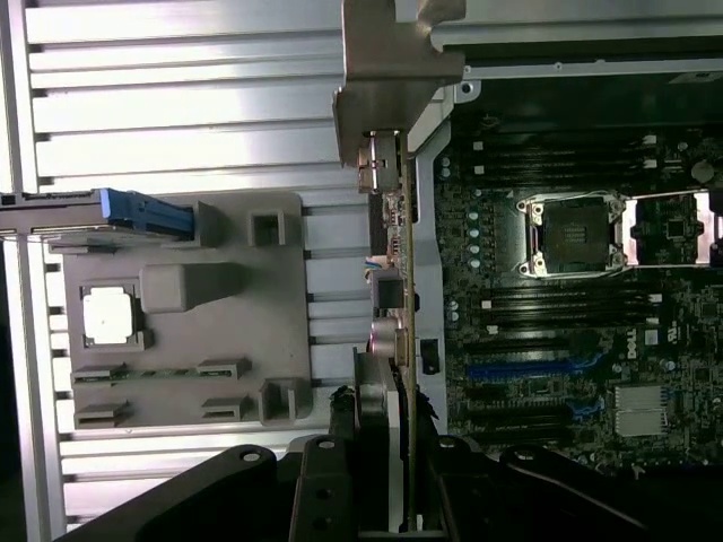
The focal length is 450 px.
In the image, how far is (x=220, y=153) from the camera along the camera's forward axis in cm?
40.5

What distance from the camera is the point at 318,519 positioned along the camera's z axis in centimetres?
7.7

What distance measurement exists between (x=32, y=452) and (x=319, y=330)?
294 mm

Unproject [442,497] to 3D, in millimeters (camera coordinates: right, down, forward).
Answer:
(16, 43, 85)

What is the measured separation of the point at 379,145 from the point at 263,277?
299 mm

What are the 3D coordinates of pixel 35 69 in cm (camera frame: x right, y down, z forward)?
(-29.8, -19.0, 40.3)

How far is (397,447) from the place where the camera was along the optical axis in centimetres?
11.7

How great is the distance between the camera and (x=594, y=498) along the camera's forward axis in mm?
84

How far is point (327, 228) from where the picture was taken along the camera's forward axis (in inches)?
16.07

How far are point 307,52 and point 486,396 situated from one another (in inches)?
13.78

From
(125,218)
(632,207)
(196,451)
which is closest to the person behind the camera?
(125,218)

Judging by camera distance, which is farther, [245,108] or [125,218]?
[245,108]

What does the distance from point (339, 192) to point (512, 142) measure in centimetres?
15.7

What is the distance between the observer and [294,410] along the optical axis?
1.216ft

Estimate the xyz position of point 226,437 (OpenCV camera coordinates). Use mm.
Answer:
(-126, 152, 416)

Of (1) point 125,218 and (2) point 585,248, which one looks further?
(2) point 585,248

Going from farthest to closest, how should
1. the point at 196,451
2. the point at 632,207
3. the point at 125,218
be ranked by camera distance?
the point at 196,451
the point at 632,207
the point at 125,218

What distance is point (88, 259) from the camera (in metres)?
0.399

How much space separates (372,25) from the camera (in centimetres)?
9.7

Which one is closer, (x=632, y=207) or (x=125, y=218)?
(x=125, y=218)

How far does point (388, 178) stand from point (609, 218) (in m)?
0.341

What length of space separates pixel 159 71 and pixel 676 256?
1.623ft

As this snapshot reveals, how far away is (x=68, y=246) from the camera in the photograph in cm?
35.8
